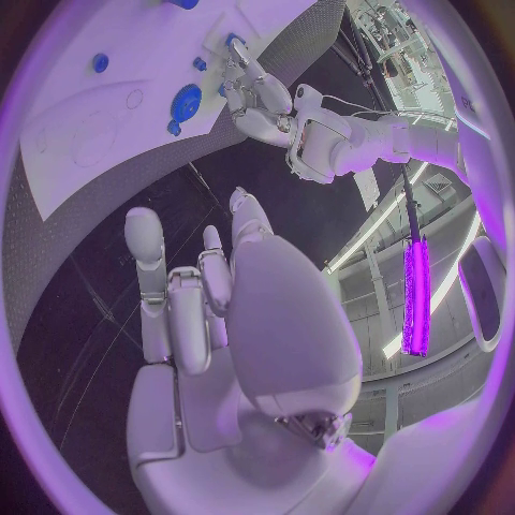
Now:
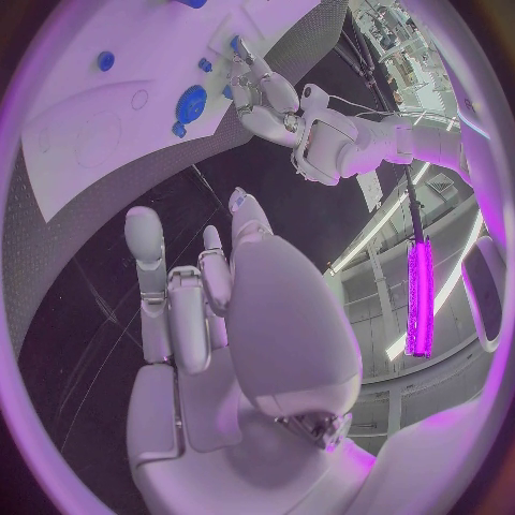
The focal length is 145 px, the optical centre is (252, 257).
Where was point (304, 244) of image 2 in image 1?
[300, 242]
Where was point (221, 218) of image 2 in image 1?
[219, 216]
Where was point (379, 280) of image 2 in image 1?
[376, 279]
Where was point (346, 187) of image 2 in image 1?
[342, 186]
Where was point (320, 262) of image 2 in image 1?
[318, 261]
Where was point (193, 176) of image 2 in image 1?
[190, 174]
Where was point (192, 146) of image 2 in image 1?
[188, 144]
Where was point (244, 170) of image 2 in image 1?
[241, 168]
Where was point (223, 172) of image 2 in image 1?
[220, 170]
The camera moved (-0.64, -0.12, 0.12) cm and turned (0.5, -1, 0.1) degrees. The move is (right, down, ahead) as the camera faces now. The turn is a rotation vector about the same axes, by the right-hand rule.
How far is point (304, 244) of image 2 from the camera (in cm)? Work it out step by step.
In image 1: (300, 242)
Lens distortion: small
With the camera's turn undone = (300, 242) rotated by (-0.5, 1, -0.1) degrees = (303, 243)
Shift in x = 303 - 304 = -1 px, too small to triangulate
Depth by eye ≈ 112.1 cm
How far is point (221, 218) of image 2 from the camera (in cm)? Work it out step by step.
In image 1: (219, 216)
Lens distortion: too large to triangulate
Depth by eye ≈ 95.3 cm
